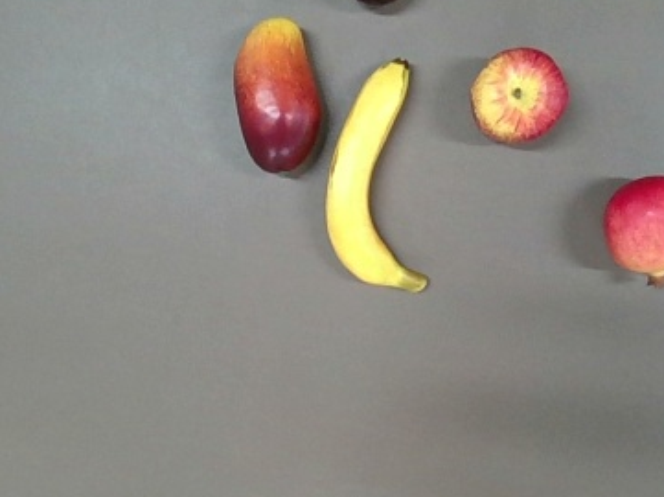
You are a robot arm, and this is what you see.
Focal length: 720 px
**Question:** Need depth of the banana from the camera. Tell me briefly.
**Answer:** Approximately 594 mm.

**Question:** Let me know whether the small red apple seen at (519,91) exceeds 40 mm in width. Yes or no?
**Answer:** Yes

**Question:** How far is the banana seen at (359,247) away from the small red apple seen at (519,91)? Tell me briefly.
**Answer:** Approximately 175 mm.

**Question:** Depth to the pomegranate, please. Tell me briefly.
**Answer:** 535 mm or so.

